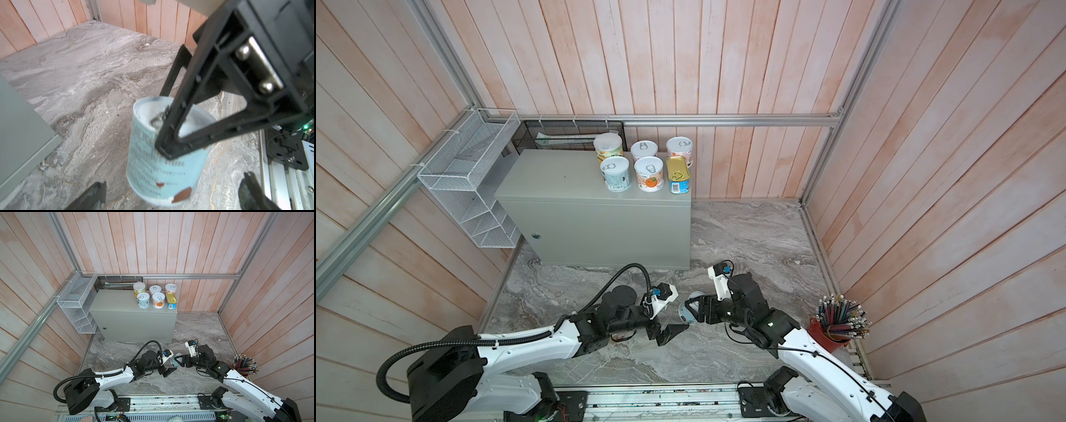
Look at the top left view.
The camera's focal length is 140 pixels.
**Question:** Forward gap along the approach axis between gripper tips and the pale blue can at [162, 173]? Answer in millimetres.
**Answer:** 8 mm

